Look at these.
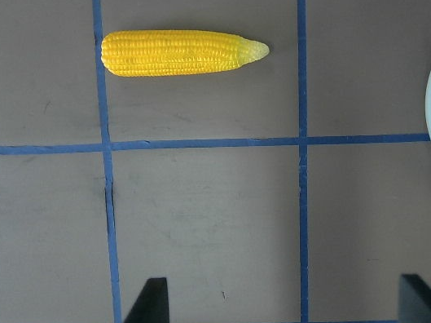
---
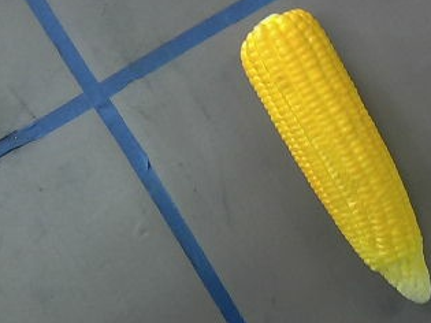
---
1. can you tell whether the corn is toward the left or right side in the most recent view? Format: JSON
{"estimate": "right"}
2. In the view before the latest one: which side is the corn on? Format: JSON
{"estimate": "left"}
